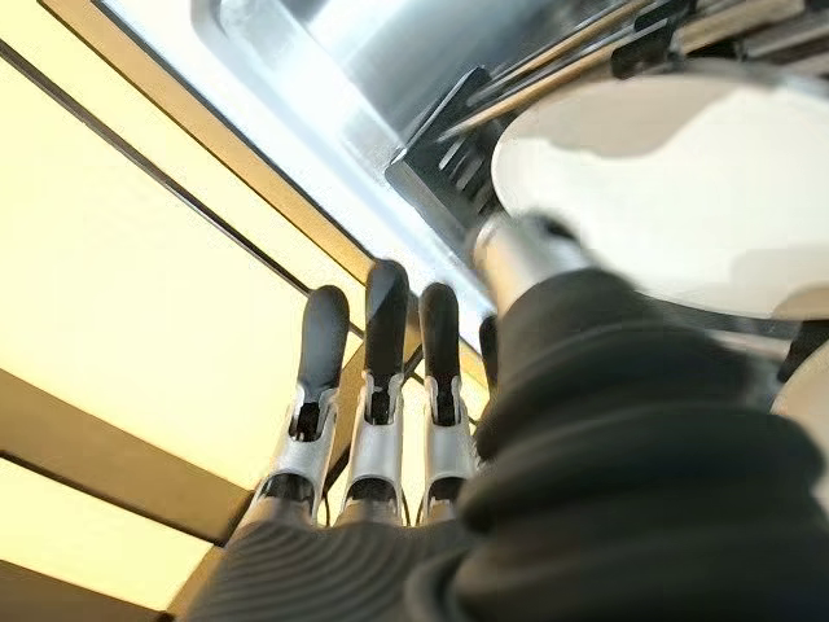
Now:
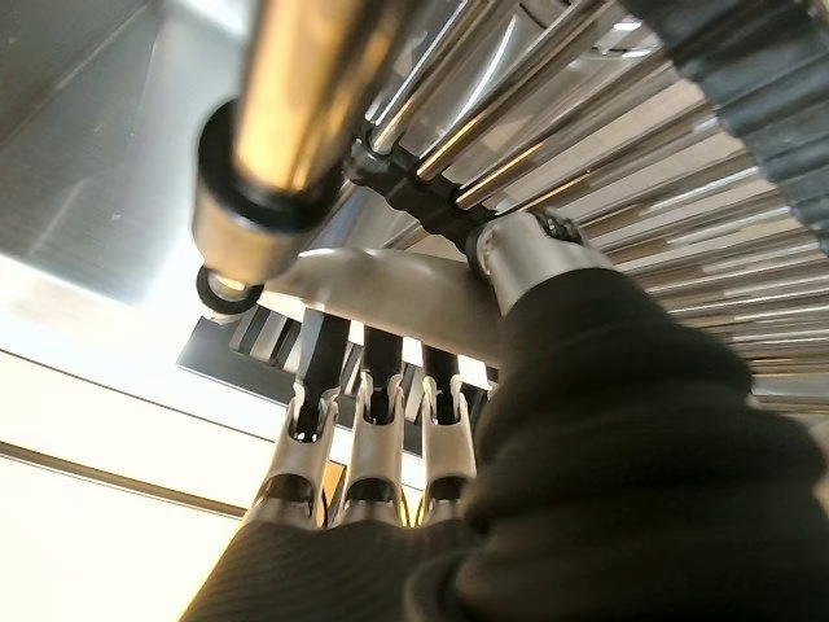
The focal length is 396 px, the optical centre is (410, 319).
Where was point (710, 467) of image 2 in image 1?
on the gripper
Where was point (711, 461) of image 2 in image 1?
on the gripper
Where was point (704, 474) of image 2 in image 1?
on the gripper
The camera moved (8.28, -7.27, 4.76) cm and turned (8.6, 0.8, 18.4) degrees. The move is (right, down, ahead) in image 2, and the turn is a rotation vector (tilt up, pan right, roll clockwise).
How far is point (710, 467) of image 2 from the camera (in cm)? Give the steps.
In image 1: it moves with the camera, so can't triangulate
Depth by eye: about 4.3 cm
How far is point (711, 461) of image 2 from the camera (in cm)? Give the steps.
In image 1: it moves with the camera, so can't triangulate
Depth by eye: about 4.4 cm
